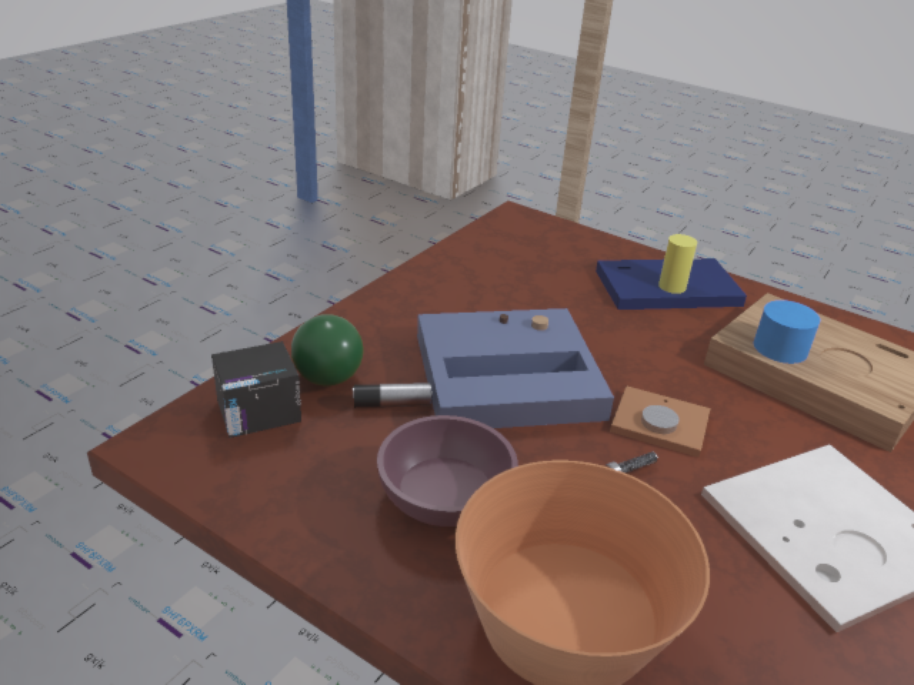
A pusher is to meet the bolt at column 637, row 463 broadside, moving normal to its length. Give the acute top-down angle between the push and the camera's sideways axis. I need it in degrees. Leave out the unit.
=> 60
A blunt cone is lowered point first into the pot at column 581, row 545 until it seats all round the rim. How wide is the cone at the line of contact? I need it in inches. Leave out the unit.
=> 6.3
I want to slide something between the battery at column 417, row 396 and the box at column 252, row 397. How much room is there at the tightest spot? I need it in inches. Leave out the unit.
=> 1.9
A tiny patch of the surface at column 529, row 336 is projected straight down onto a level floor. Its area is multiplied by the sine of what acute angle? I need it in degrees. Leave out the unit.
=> 89
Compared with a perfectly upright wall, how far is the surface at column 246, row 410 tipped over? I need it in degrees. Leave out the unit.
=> 0
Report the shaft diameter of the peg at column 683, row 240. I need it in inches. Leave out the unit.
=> 1.2
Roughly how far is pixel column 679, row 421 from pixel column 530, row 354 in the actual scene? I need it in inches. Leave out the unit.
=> 6.0
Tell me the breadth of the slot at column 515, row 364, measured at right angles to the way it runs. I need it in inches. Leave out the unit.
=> 1.3
